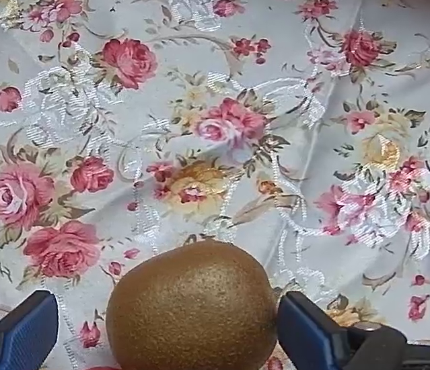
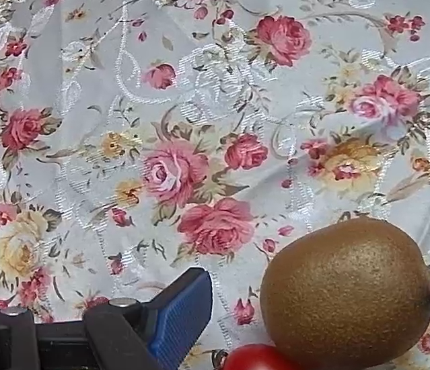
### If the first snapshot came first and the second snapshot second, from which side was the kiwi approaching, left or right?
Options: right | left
left

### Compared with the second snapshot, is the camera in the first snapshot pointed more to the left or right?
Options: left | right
right

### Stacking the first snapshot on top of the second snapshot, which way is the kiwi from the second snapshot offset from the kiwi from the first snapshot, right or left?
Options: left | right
right

